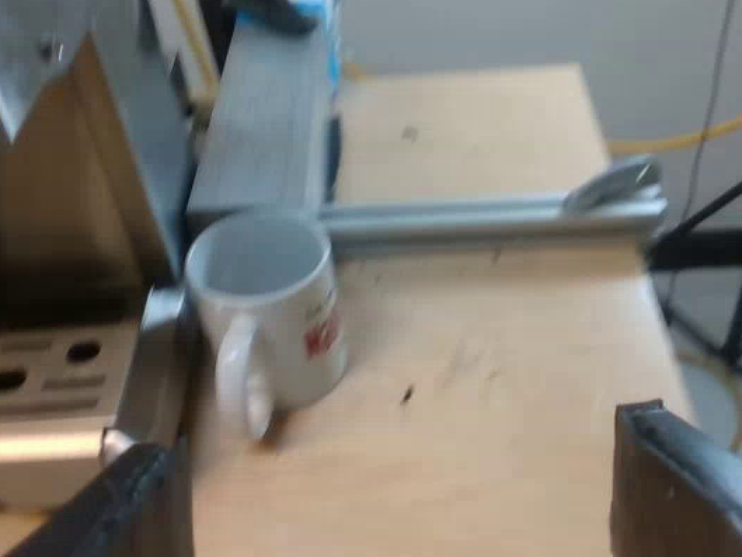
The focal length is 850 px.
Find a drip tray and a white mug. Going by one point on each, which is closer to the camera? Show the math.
Drip tray: pixel (27, 408), depth ≈ 45.7 cm
White mug: pixel (258, 268), depth ≈ 51.9 cm
Depths: 45.7 < 51.9
Answer: drip tray
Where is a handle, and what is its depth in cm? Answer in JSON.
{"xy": [243, 394], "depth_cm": 44.6}
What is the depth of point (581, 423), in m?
0.490
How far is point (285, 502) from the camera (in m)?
0.465
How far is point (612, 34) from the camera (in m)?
1.303
